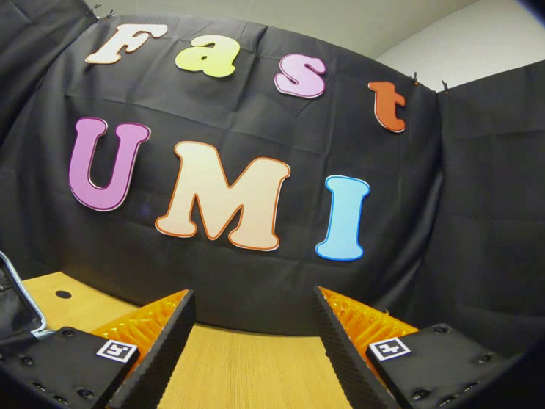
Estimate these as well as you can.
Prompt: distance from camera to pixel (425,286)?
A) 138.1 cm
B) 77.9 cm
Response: B)

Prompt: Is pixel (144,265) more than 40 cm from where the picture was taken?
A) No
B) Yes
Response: B)

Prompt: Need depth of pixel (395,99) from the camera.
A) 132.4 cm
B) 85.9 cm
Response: B)

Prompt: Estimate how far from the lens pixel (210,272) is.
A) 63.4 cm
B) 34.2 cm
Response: A)

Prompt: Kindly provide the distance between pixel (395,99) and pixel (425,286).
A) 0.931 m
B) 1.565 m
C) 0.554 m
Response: A)

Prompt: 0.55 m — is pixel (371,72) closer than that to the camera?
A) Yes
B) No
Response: B)

